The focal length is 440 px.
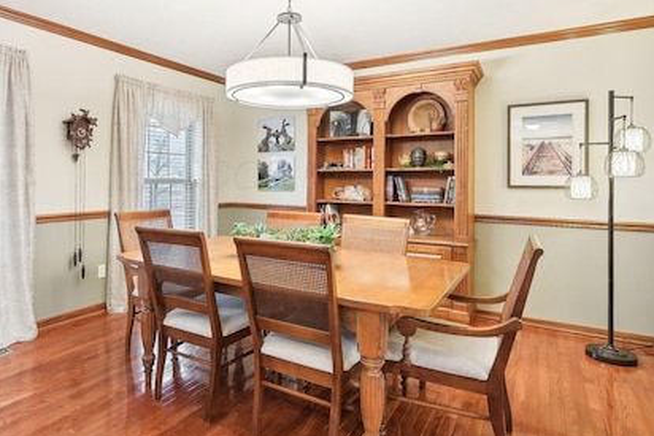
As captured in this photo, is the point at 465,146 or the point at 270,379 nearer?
the point at 270,379

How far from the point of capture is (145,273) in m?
2.43

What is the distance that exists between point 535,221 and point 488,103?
42.0 inches

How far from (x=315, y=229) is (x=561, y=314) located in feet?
7.79

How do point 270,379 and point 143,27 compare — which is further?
point 143,27

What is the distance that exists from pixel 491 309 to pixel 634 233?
1262mm

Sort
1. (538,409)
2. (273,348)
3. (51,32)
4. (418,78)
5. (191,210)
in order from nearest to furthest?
(273,348) → (538,409) → (51,32) → (418,78) → (191,210)

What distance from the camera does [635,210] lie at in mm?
3619

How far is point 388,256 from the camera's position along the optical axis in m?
2.82

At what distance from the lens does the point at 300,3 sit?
2.91 m

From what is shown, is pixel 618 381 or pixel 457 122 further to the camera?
pixel 457 122

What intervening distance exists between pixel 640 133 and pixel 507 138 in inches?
39.1

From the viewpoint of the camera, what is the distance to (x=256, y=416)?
208cm

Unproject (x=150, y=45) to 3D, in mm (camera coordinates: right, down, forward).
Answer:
(-1613, -1573, 3720)

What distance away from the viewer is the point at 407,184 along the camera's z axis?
14.1ft

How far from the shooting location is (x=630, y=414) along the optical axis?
2.59 metres

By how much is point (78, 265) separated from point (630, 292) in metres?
4.35

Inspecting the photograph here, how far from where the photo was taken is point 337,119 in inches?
180

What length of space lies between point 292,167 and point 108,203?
6.57ft

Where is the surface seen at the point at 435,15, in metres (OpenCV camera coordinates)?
(0.78, -1.48, 3.18)

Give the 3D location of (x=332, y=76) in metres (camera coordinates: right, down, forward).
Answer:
(0.02, -0.75, 2.27)

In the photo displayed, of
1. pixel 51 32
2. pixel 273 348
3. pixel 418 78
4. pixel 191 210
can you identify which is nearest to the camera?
pixel 273 348

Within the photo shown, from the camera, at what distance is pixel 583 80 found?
12.0ft
